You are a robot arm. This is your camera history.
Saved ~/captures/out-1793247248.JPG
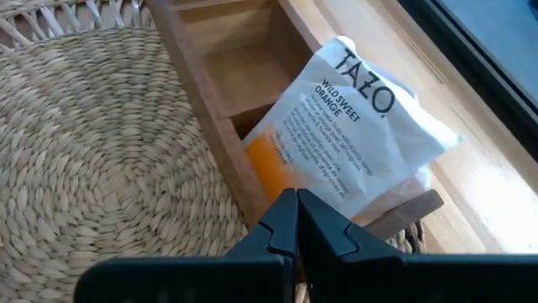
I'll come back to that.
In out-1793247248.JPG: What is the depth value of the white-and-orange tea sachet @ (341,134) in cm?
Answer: 10.8 cm.
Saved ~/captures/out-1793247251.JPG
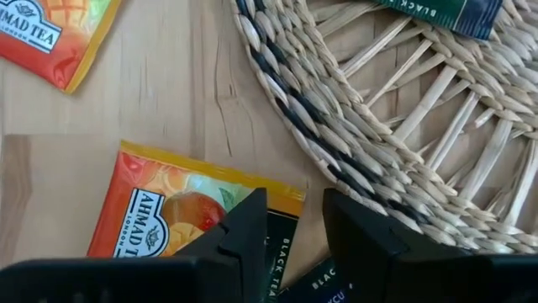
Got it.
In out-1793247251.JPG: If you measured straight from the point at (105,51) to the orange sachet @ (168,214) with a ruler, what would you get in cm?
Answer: 6.0 cm.
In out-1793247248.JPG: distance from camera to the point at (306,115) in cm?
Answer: 11.9 cm.
